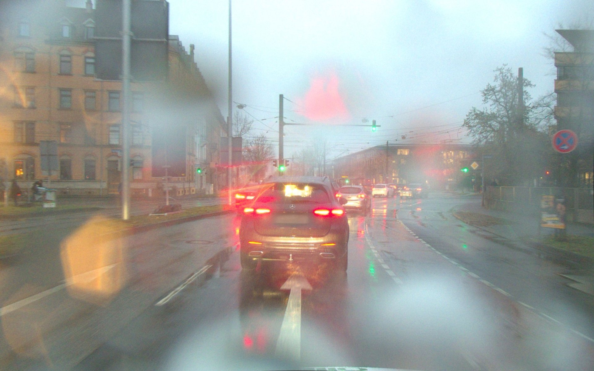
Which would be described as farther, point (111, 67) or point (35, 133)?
point (35, 133)

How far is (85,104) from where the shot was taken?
170ft

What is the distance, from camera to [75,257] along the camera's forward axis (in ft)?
32.5

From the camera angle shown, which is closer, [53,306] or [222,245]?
[53,306]

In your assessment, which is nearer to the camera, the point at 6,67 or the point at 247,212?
the point at 247,212

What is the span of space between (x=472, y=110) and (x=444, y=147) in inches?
173

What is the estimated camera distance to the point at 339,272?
7585 mm

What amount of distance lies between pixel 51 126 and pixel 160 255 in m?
47.1

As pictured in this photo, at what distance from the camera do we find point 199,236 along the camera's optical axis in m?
7.48

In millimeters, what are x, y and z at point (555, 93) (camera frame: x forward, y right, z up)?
(13417, 6804, 2286)

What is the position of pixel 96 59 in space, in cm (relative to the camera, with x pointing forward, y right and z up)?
(1686, -695, 397)

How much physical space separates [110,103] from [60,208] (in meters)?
26.9

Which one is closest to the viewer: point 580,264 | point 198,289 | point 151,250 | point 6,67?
point 198,289

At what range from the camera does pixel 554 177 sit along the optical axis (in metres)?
13.6

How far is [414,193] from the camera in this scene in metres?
49.4

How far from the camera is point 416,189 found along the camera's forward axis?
5233 cm

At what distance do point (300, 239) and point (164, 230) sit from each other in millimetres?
8694

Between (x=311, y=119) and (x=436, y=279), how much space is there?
325cm

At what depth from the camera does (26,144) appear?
5025cm

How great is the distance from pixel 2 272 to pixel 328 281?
5343 mm

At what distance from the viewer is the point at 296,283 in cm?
756

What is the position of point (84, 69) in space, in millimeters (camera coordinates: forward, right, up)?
(51762, -22535, 11180)

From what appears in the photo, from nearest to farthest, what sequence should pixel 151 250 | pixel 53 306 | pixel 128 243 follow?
1. pixel 53 306
2. pixel 151 250
3. pixel 128 243
